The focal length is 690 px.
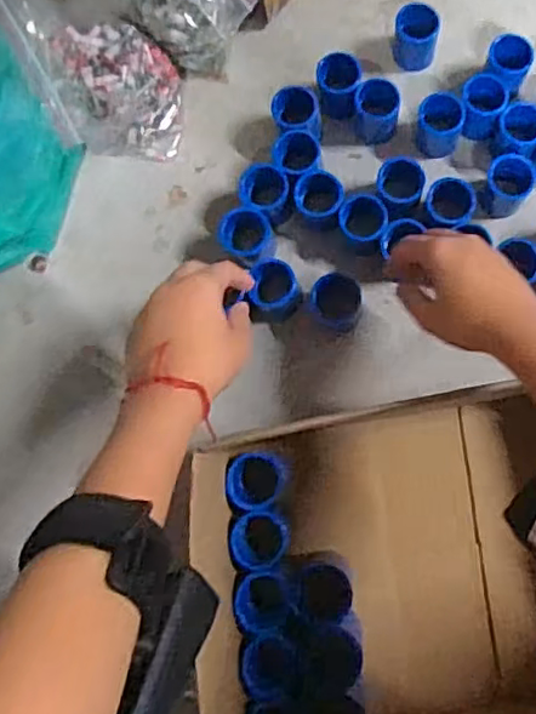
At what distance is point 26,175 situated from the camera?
0.594 meters

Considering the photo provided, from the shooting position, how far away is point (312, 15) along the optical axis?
602mm

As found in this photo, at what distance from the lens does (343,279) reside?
0.539 m

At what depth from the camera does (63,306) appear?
0.625 meters

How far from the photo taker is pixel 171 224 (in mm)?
609

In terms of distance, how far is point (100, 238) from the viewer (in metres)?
0.624

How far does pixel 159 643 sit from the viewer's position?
33.2 centimetres

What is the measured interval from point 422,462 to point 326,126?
0.296 m

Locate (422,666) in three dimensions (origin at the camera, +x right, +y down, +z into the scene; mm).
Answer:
(117, 220, 539)

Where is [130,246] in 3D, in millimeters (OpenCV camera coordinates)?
(-118, -102, 627)

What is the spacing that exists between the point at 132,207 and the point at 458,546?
1.287 ft

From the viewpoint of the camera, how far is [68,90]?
21.71 inches

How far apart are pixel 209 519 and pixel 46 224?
295 mm

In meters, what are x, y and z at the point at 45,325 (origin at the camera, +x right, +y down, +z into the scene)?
(-0.183, -0.033, 0.624)

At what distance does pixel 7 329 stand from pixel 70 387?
0.071 metres

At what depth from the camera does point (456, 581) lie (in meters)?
0.544

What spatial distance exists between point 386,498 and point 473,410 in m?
0.097
